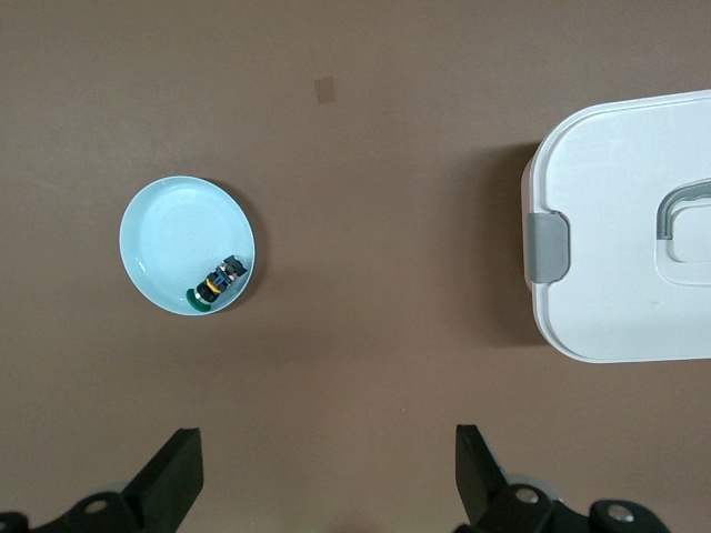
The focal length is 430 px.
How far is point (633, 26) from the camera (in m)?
0.482
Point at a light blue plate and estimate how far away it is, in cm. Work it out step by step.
Position in the image: (183, 224)
Edges: (136, 195), (237, 295)
Span in the image = sqrt((237 - 136)^2 + (295 - 195)^2) = 142 px
Real span: about 18.5 cm
Distance from the camera = focal length * real span / span in the image = 430 * 18.5 / 142 = 56.0 cm
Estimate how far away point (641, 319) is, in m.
0.394
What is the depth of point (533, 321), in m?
0.559
